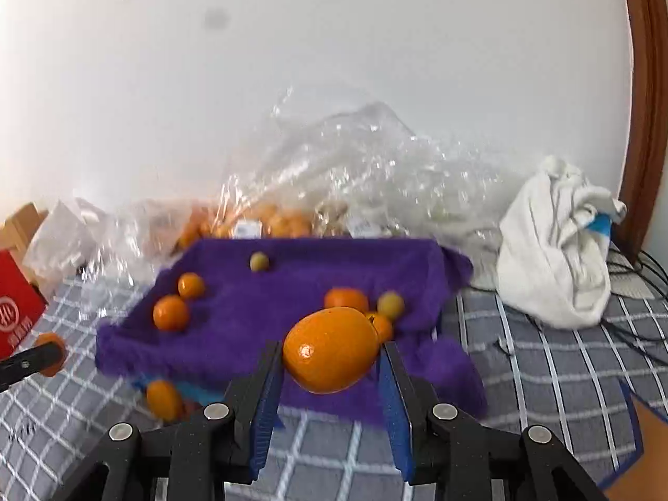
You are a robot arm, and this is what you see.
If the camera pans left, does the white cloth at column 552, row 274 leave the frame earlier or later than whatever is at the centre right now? earlier
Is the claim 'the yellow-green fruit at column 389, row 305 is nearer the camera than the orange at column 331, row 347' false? yes
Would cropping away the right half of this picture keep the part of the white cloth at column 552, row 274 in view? no
